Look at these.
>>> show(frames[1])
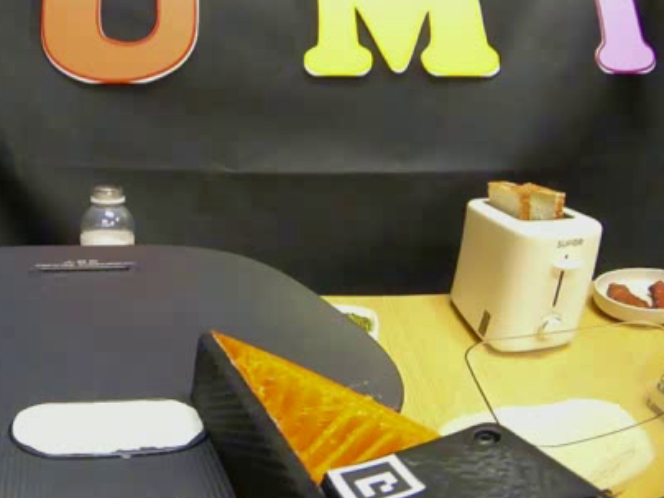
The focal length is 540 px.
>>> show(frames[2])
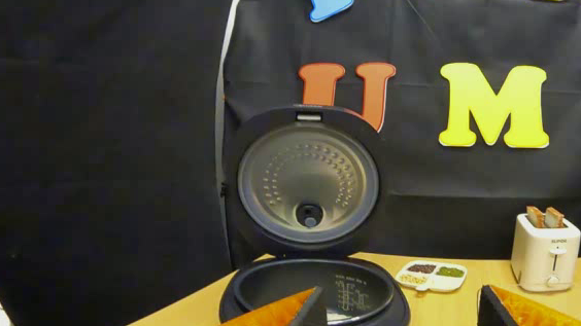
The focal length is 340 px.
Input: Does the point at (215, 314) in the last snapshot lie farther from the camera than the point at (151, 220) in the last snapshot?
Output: No
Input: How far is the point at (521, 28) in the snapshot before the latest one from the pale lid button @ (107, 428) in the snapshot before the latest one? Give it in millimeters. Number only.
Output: 927
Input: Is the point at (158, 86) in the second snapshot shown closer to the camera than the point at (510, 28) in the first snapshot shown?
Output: No
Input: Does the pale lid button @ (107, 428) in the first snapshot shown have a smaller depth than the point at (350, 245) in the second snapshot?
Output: Yes
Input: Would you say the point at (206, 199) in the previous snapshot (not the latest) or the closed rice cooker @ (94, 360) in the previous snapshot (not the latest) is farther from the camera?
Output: point at (206, 199) in the previous snapshot (not the latest)
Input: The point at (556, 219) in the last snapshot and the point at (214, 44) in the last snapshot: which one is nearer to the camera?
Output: point at (556, 219) in the last snapshot
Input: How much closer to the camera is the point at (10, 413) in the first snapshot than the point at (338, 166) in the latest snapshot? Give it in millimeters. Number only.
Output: 324
